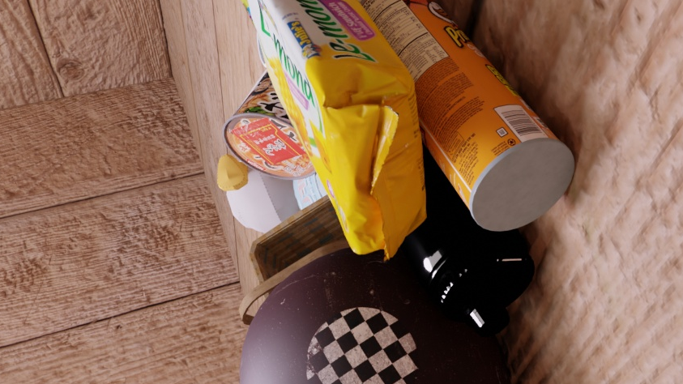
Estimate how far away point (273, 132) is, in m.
0.868
